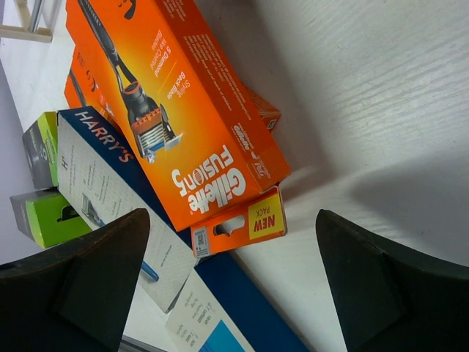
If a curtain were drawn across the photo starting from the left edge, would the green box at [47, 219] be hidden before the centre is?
yes
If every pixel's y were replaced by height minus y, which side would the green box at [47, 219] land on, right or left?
left
